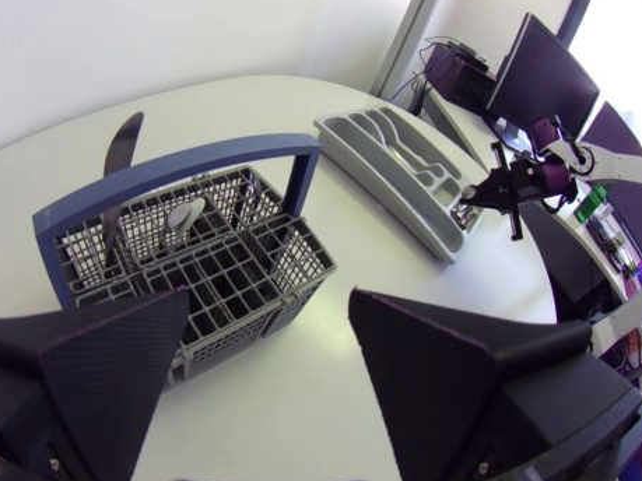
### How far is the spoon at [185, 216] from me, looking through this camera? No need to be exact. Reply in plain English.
0.22 m from the camera.

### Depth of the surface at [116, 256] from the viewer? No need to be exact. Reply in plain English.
0.21 m, roughly.

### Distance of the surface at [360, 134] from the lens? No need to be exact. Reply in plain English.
Estimated at 0.60 m.

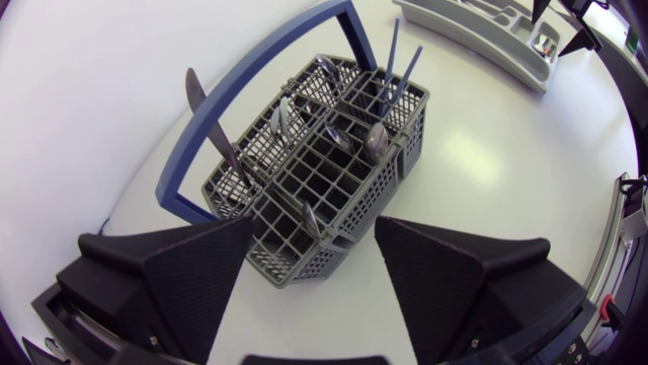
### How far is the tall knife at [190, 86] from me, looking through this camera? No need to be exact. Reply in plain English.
0.14 m from the camera.

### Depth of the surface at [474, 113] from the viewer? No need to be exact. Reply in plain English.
0.28 m, roughly.

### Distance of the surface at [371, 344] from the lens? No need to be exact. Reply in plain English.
Estimated at 0.21 m.

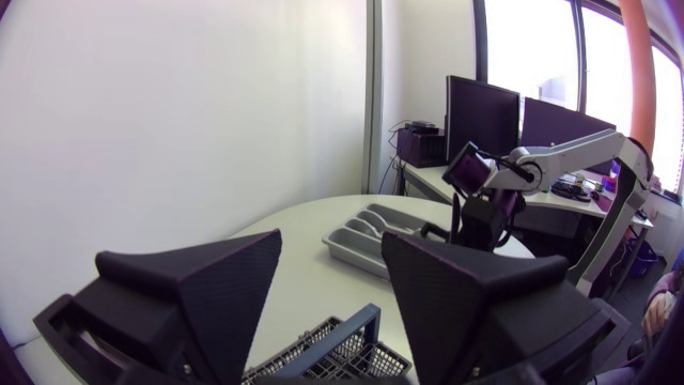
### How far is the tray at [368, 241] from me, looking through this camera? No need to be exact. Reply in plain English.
0.64 m from the camera.

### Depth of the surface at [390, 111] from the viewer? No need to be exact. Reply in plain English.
1.79 m, roughly.

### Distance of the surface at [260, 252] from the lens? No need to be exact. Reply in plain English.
Estimated at 0.08 m.

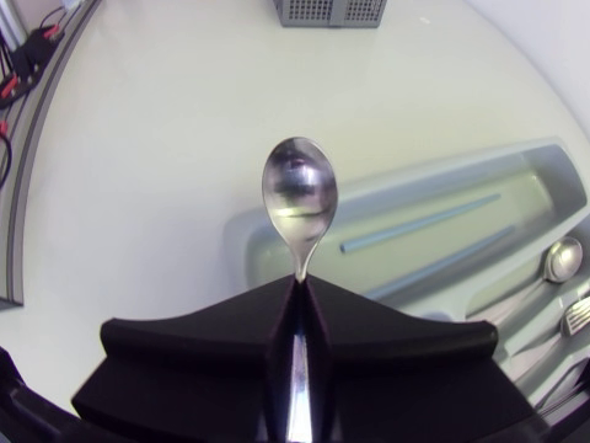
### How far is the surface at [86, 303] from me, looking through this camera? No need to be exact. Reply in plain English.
0.18 m from the camera.

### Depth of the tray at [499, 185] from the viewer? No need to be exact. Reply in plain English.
0.23 m, roughly.

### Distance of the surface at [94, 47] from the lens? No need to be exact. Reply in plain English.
Estimated at 0.30 m.

